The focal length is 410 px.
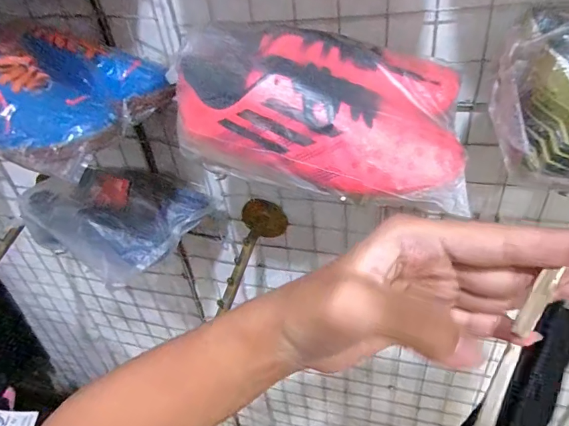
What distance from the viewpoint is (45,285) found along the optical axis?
1.009 m

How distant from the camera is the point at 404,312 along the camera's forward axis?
0.450ft

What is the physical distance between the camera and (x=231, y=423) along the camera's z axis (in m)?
1.174

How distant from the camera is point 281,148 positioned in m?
0.344

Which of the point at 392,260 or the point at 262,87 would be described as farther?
the point at 262,87

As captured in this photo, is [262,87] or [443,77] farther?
[443,77]

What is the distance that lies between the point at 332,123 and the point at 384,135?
0.140ft

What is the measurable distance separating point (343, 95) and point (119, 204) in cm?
35.6

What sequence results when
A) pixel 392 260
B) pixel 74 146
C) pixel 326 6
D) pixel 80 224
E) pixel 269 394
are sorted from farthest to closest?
pixel 269 394 > pixel 80 224 > pixel 326 6 > pixel 74 146 > pixel 392 260

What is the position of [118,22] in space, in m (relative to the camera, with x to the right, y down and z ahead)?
(-0.203, -0.233, 0.499)

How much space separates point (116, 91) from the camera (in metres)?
0.418

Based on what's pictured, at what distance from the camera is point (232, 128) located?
1.157ft

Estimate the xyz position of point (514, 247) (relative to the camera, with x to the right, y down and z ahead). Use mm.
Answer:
(89, 14, 159)

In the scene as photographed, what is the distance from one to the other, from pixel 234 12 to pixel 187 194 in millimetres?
247

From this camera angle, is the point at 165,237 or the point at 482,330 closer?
the point at 482,330

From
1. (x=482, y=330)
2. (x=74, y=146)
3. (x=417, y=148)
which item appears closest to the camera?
(x=482, y=330)

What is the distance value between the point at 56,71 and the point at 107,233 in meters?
0.192

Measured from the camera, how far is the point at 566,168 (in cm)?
28.3

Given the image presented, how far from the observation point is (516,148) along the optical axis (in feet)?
0.946

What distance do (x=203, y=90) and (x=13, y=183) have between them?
632 mm

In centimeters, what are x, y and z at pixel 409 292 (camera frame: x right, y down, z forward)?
(6.0, 3.8, 19.7)

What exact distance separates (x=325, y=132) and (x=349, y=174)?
0.128 ft

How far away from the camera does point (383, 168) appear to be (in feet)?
1.063
